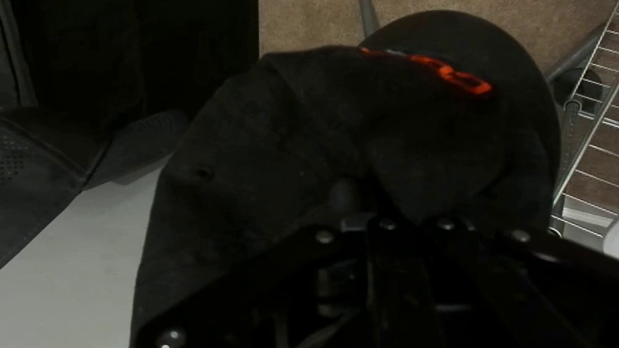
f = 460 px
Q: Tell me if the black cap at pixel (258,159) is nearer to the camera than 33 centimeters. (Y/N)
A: Y
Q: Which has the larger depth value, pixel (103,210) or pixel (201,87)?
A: Pixel (201,87)
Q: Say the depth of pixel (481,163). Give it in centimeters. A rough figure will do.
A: Approximately 14 centimeters
